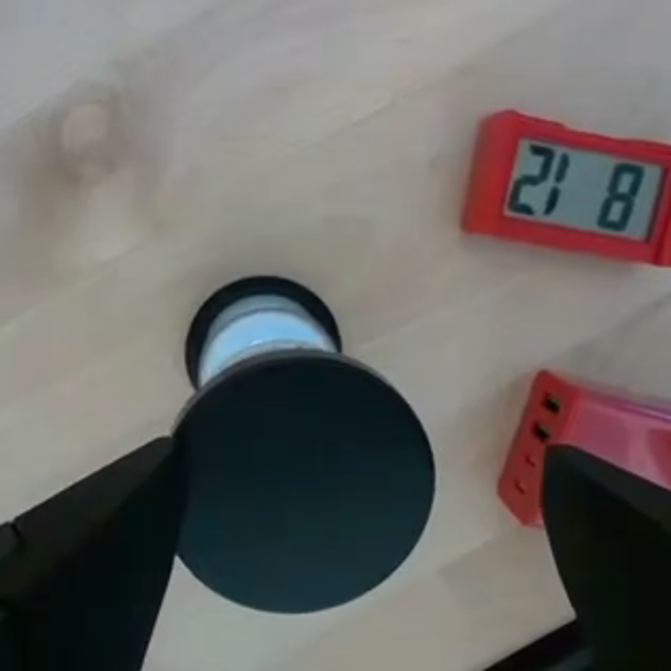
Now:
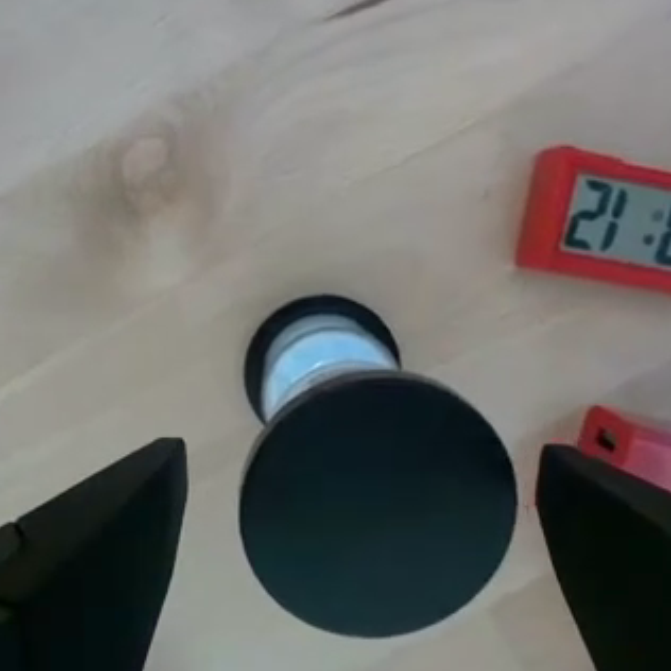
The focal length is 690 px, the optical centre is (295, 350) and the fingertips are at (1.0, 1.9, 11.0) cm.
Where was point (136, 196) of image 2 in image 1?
[77, 165]
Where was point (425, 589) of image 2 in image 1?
[350, 563]
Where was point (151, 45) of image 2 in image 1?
[90, 7]
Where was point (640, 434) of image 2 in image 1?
[584, 397]
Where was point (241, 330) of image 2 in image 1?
[184, 304]
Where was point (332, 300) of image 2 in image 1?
[272, 281]
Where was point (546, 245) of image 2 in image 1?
[491, 210]
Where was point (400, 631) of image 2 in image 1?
[325, 606]
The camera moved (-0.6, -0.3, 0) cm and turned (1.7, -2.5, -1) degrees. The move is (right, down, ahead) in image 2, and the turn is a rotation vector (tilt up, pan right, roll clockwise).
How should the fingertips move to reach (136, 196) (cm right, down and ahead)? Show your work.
Match in image 1: (77, 165)
Lens distortion: small
Corrected for the turn = (77, 165) rotated by (-1.7, 2.5, 1) degrees = (114, 186)
Parallax in x = 114 - 136 = -22 px
Pixels from centre = 114 - 295 = -181 px
Depth = (focal length × move right - pixels from centre × move ahead) / parallax = (690 × (-0.6) - (-181) × 0) / (-22) = (-414 - 0) / (-22) = -414 / (-22) = 18.8 cm
Right of the camera = (x - centre x) × depth / focal length = (136 - 295) × 18.8 / 690 = -4.3 cm
Down from the camera = (y - centre y) × depth / focal length = (196 - 350) × 18.8 / 690 = -4.2 cm
Offset = (right, down, depth) - fingertips = (-4.3, -4.2, 18.8) - (1.0, 1.9, 11.0) = (-5.3, -6.1, 7.8) cm
If I closed now, would that point be between the fingertips? no
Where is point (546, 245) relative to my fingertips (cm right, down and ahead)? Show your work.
Match in image 1: (491, 210)
Lens distortion: small
Corrected for the turn = (491, 210) rotated by (-1.7, 2.5, 1) degrees = (525, 233)
Parallax in x = 525 - 546 = -21 px
Pixels from centre = 525 - 295 = 230 px
Depth = (focal length × move right - pixels from centre × move ahead) / parallax = (690 × (-0.6) - 230 × 0) / (-21) = (-414 - 0) / (-21) = -414 / (-21) = 19.7 cm
Right of the camera = (x - centre x) × depth / focal length = (546 - 295) × 19.7 / 690 = 7.2 cm
Down from the camera = (y - centre y) × depth / focal length = (245 - 350) × 19.7 / 690 = -3.0 cm
Offset = (right, down, depth) - fingertips = (7.2, -3.0, 19.7) - (1.0, 1.9, 11.0) = (6.2, -4.9, 8.7) cm
If I closed now, would that point be between the fingertips? no
